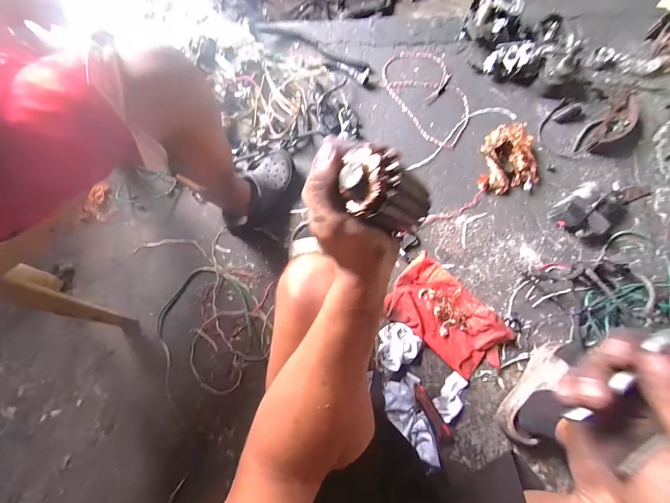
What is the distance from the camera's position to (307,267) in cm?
32.1

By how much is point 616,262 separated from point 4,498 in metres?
1.623

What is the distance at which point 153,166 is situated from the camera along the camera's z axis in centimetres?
39.2

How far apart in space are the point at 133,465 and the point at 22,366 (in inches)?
15.62

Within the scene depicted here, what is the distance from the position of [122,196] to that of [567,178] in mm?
1285

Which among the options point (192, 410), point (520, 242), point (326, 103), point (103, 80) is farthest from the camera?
point (326, 103)

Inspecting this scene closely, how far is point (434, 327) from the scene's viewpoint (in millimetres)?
765

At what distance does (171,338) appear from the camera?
0.780 meters

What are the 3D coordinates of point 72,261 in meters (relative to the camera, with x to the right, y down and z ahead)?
(-0.753, 0.027, 0.836)

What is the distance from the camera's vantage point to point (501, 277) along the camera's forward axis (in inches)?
31.40

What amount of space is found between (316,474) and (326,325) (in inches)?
5.66

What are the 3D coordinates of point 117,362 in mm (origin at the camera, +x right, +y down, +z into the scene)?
(-569, 291, 763)

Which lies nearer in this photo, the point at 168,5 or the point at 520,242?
the point at 520,242

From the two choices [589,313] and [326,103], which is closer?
[589,313]

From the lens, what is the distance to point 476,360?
29.30 inches

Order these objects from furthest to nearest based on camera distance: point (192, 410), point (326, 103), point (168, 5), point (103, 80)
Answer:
point (168, 5)
point (326, 103)
point (192, 410)
point (103, 80)

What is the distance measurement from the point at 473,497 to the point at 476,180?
791mm

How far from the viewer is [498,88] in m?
0.882

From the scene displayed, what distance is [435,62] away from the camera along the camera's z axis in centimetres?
91.0

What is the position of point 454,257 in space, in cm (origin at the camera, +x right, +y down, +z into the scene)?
(33.3, 1.7, 81.0)

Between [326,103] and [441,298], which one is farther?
[326,103]

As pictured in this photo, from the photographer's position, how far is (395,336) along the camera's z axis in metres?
0.758

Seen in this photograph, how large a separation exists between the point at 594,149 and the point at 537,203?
7.76 inches
